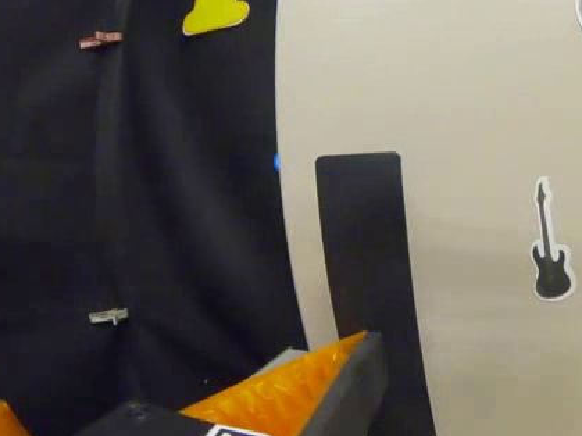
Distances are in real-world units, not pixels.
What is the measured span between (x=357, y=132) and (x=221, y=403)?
0.490 feet

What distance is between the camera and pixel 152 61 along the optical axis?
82.7 centimetres

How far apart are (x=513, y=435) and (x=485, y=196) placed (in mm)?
167

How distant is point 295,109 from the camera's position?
215 millimetres

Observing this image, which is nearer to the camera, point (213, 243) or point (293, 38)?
point (293, 38)

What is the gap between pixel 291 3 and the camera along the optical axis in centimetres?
20.8

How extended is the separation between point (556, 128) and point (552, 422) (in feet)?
0.648

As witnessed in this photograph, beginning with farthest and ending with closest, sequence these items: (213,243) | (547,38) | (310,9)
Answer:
(213,243) → (310,9) → (547,38)

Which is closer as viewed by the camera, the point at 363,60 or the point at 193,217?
the point at 363,60

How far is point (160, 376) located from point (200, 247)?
1.236 ft

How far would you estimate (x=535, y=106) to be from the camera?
182mm

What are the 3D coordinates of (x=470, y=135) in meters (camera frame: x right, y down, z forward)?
(0.084, -0.044, 0.194)

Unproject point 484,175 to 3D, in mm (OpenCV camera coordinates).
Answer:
(91, -22, 195)

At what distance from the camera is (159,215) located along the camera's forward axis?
2.829 feet

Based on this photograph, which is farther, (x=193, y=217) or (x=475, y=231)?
(x=193, y=217)

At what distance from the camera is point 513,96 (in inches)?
7.27

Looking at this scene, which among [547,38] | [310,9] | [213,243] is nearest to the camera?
[547,38]

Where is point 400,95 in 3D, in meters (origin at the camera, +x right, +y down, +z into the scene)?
(0.051, -0.066, 0.199)

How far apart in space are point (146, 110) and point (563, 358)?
834mm

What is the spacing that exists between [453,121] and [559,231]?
83mm

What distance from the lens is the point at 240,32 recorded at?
2.478 ft

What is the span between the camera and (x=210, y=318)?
870 millimetres

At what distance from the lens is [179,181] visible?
83.9 cm
